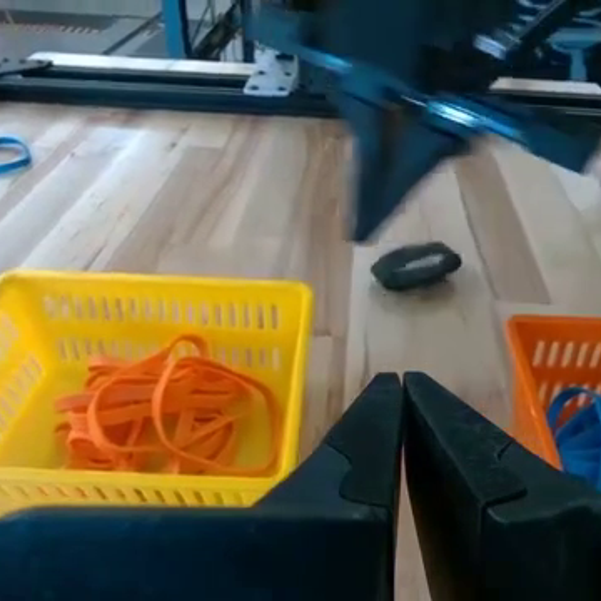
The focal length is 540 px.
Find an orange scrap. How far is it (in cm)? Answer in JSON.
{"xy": [157, 416], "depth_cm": 22.8}
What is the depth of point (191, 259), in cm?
37.4
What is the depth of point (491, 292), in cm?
35.9
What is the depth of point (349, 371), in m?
0.298
